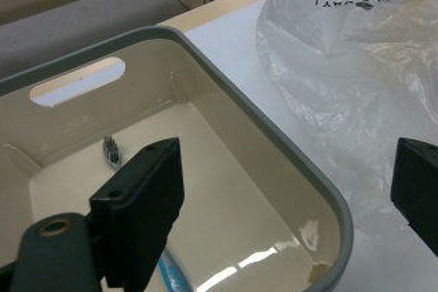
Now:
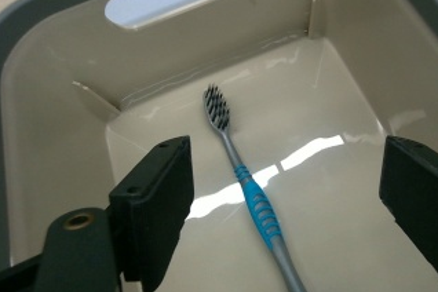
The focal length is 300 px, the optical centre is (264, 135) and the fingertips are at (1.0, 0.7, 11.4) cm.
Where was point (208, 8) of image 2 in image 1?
[102, 90]
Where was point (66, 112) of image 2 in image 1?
out of view
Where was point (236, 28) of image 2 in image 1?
[124, 101]
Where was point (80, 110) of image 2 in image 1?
[9, 166]
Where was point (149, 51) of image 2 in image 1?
[63, 121]
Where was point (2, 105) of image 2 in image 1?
out of view
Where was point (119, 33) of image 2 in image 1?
[40, 110]
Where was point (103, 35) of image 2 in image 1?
[29, 111]
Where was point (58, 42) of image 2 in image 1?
out of view
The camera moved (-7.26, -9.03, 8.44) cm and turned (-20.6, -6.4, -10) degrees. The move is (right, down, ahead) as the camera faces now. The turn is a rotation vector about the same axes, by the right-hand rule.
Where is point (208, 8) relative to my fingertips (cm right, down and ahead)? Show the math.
Same point in image 1: (102, 90)
Lens distortion: small
Corrected for the turn = (102, 90) rotated by (20.6, 6.4, 10) degrees = (144, -55)
Disparity in x = 144 - 208 = -64 px
Pixels from centre = 144 - 264 = -120 px
Depth = (focal length · move right - pixels from centre · move ahead) / disparity = (300 · (-7.26) - (-120) · 8.44) / (-64) = (-2178 - (-1012.8)) / (-64) = -1165.2 / (-64) = 18.2 cm
Right of the camera = (x - centre x) · depth / focal length = (208 - 264) · 18.2 / 300 = -3.4 cm
Down from the camera = (y - centre y) · depth / focal length = (8 - 135) · 18.2 / 300 = -7.7 cm
From the fingertips = (right, down, depth) - fingertips = (-3.4, -7.7, 18.2) - (1.0, 0.7, 11.4) = (-4.4, -8.4, 6.8) cm
Would the fingertips close on that exact spot? no
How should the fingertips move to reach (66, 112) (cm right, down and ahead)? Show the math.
Same point in image 1: out of view, so can't triangulate
Depth ≈ 17.2 cm
Right of the camera = (x - centre x) · depth / focal length = (66 - 264) · 17.2 / 300 = -11.4 cm
Down from the camera = (y - centre y) · depth / focal length = (112 - 135) · 17.2 / 300 = -1.3 cm
From the fingertips = (right, down, depth) - fingertips = (-11.4, -1.3, 17.2) - (1.0, 0.7, 11.4) = (-12.4, -2.0, 5.8) cm
Would the fingertips close on that exact spot? no
